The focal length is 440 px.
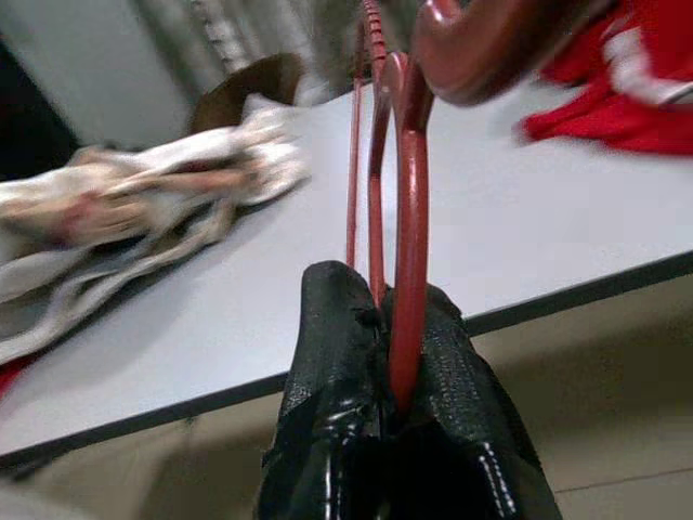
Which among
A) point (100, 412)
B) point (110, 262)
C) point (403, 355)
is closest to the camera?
point (403, 355)

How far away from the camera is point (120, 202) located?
1.239 ft

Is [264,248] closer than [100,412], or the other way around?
[100,412]

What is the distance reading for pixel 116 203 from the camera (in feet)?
1.22

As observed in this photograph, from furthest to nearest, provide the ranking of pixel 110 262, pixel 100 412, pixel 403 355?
pixel 110 262 > pixel 100 412 > pixel 403 355

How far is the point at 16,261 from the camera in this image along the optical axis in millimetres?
359

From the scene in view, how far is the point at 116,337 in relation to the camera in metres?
0.38

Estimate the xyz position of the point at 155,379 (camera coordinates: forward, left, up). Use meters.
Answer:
(0.306, 0.138, -0.087)

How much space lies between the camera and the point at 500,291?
0.811 feet

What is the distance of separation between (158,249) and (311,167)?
8.03 inches

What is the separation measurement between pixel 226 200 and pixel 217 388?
0.24m

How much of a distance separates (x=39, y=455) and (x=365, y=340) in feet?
1.12

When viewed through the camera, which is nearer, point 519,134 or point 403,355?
point 403,355

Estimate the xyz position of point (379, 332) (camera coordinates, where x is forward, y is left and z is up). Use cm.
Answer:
(6.7, -0.5, -1.2)

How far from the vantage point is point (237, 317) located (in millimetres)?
329

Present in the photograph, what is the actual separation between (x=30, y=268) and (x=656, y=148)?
1.622 feet

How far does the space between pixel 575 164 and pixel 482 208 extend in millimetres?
81

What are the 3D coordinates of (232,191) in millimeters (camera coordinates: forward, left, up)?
(452, 123, 68)

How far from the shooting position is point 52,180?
390 mm

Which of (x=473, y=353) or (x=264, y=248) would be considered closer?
(x=473, y=353)

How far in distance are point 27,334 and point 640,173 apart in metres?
0.51

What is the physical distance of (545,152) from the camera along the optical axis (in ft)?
1.20

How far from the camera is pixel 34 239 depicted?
1.172 ft
